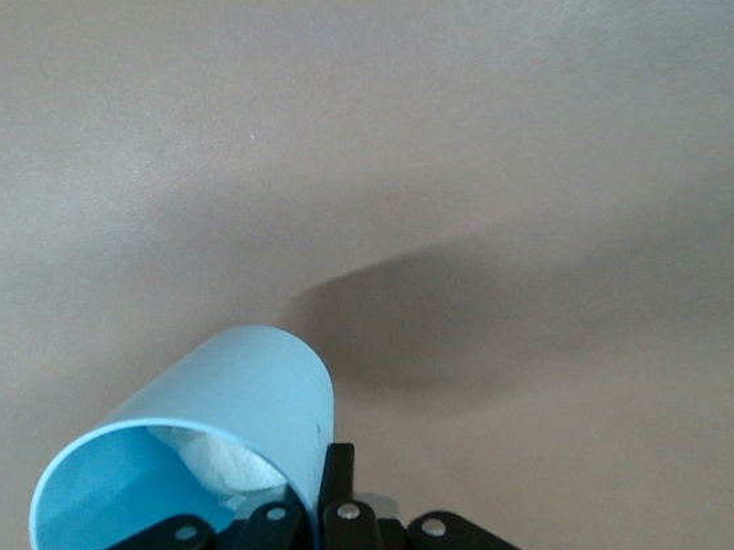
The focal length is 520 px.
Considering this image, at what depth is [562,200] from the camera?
0.666 feet

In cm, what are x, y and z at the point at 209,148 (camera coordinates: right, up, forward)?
(-6.4, 5.2, 21.0)

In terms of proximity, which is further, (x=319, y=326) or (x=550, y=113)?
(x=319, y=326)

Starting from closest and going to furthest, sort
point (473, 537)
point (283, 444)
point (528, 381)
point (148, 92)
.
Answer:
point (473, 537), point (283, 444), point (148, 92), point (528, 381)

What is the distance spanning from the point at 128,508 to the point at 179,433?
28 millimetres

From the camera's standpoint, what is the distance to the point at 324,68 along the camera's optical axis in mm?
197

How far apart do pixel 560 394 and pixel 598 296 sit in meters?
0.048

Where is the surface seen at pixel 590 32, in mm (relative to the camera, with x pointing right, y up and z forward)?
(80, 86, 184)

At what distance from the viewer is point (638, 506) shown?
9.57 inches

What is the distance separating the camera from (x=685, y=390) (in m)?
0.222

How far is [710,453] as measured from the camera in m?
0.231

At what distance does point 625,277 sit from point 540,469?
99 millimetres

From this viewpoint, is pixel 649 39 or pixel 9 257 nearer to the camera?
pixel 649 39

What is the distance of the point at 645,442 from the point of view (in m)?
0.232

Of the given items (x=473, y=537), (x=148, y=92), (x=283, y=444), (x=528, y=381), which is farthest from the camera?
(x=528, y=381)

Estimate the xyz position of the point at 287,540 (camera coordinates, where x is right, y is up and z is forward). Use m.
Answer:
(-0.017, -0.055, 0.106)

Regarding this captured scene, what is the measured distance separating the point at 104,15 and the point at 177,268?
104mm

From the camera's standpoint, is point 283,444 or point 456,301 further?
point 456,301

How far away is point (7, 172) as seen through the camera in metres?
0.221

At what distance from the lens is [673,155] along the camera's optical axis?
194 millimetres

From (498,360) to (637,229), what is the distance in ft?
0.253

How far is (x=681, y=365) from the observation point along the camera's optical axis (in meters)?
0.219

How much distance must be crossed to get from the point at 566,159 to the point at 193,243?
6.17 inches
